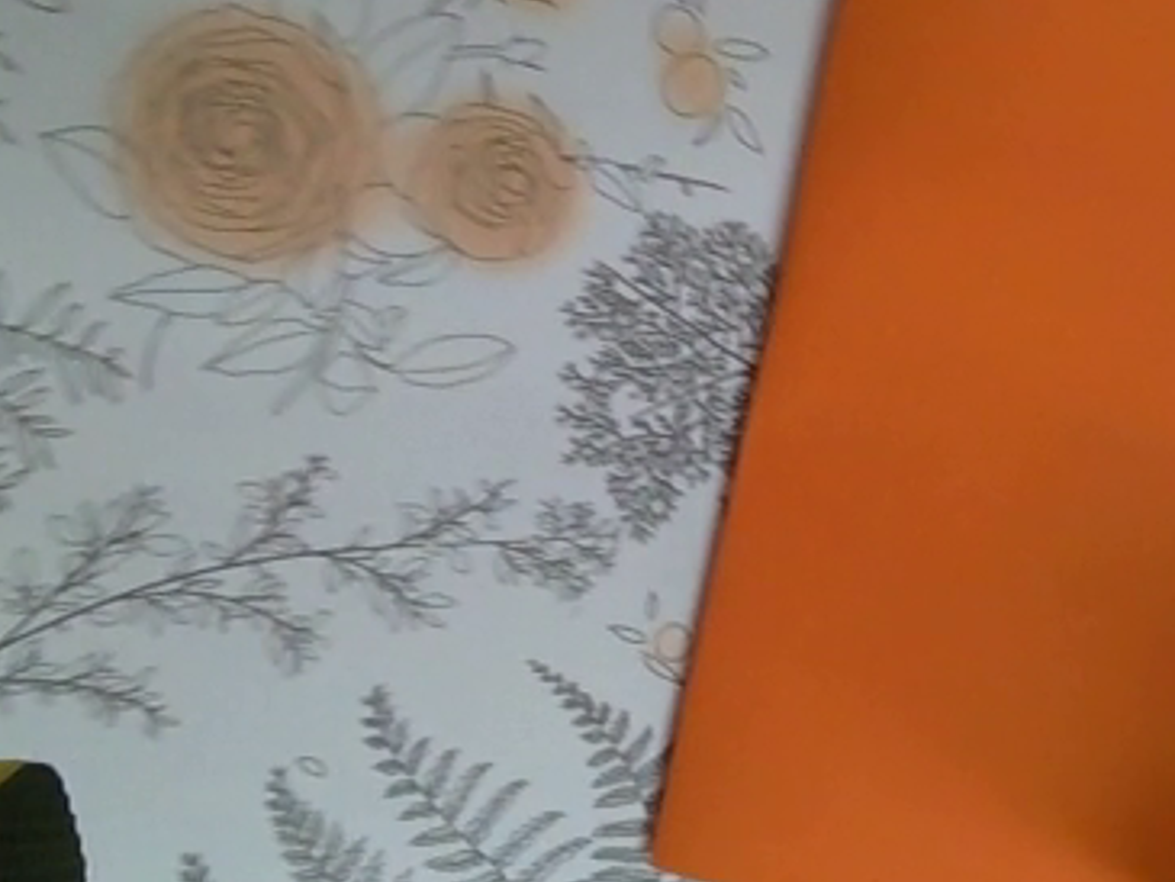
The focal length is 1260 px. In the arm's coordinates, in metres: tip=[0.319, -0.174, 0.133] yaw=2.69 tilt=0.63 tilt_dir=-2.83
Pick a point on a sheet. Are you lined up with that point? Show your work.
Sheet: at (1031, 432)
Where the gripper would land if lowered vertically: (277, 554)
Gap right in the picture ≈ 0.130 m
Gap up in the picture ≈ 0.014 m
Picture right, in the arm's axes = (cos(yaw), sin(yaw)) = (cos(2.69), sin(2.69)) = (-0.900, 0.436)
Picture up, in the arm's axes = (-sin(yaw), cos(yaw)) = (-0.436, -0.900)
Move = gap right × picture right + gap up × picture up = 0.130 × (-0.900, 0.436) + 0.014 × (-0.436, -0.900) = (-0.123, 0.044) m
Target = tip + move = (0.319, -0.174) + (-0.123, 0.044) = (0.196, -0.130) m
Distance to move = √((-0.123)² + 0.044²) = 0.131 m
Lined up (within 0.02 m)? 0.131 ≥ 0.02, so no
